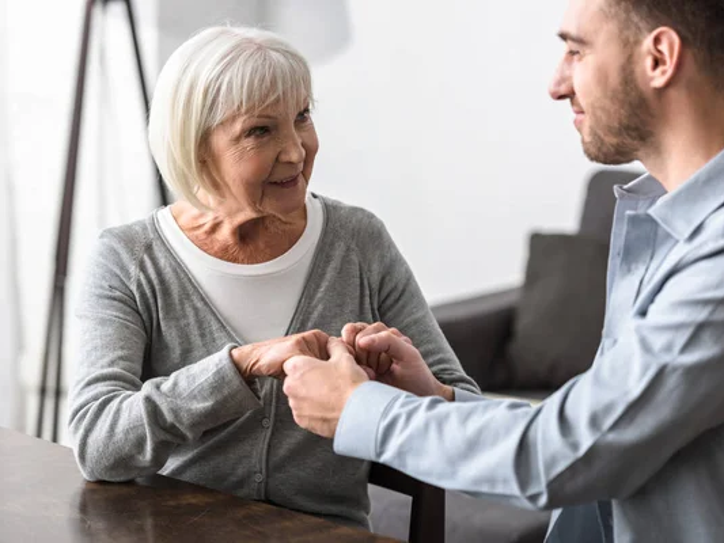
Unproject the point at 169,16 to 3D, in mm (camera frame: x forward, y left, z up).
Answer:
(4125, 688, 908)

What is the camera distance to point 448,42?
4.14 m

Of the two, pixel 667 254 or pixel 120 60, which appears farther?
pixel 120 60

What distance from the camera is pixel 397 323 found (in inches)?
76.3

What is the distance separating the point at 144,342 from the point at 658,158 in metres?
0.84

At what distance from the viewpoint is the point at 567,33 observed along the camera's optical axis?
1.44 m

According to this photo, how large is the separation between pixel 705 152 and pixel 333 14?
123 inches

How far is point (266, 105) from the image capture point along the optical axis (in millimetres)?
1831

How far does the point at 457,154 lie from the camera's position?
13.8ft

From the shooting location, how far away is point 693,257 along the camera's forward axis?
4.22ft

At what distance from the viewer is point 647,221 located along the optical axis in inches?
56.4

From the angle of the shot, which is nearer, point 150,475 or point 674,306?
point 674,306

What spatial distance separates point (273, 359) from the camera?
1.59 meters

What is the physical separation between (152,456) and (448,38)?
2829 mm

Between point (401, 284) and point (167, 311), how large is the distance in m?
0.40

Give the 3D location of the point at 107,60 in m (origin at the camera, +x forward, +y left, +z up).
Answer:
(3.73, 0.82, 0.68)

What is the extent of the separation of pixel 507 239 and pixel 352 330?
8.34 feet

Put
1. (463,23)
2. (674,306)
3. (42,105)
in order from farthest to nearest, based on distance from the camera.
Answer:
(463,23) > (42,105) > (674,306)

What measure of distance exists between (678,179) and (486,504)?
1362 millimetres

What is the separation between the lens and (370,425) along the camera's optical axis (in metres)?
1.37

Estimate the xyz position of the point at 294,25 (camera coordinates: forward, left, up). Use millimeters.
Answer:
(4492, 264, 957)

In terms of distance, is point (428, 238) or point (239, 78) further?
point (428, 238)

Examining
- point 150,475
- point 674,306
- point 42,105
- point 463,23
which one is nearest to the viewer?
point 674,306
